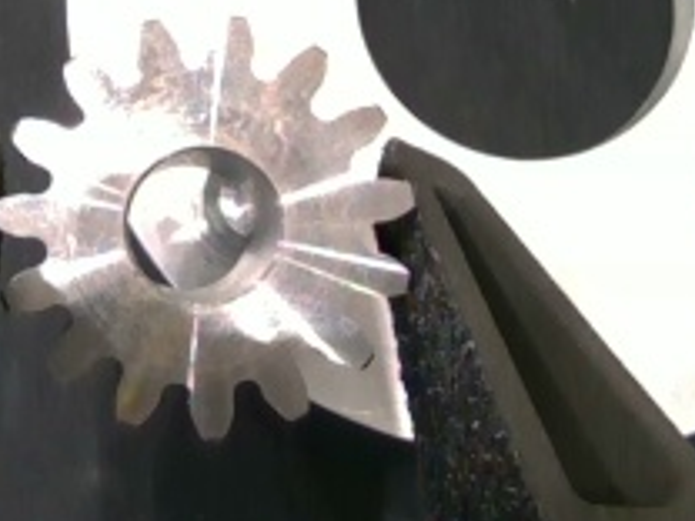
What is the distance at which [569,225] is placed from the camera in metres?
0.17

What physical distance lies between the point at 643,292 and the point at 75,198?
101 millimetres

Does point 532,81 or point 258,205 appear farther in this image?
point 532,81

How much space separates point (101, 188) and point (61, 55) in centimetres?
7.3

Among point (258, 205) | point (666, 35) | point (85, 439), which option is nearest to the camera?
point (258, 205)

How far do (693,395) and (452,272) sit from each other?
3.28 inches

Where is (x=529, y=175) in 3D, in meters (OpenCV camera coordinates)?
(0.026, -0.013, 0.172)

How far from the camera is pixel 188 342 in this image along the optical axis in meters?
0.10

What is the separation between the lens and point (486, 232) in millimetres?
109

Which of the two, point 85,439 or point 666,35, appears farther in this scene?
point 666,35

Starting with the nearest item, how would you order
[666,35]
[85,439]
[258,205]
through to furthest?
1. [258,205]
2. [85,439]
3. [666,35]

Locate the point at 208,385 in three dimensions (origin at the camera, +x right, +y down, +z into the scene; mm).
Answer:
(-13, 12, 101)

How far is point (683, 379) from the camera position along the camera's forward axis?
6.88 inches

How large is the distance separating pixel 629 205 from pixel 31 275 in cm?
10.4

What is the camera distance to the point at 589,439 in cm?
9.3

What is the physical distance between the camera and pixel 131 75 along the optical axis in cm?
10.4

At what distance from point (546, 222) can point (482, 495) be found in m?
0.08

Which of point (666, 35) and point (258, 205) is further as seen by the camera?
point (666, 35)

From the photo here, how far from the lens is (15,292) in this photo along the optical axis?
9.9 centimetres

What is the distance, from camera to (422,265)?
11.1cm

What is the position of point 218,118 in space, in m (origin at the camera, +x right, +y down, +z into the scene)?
(-0.012, -0.014, 0.104)

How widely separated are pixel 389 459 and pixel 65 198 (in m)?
0.09

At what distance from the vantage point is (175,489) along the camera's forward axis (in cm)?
16.6
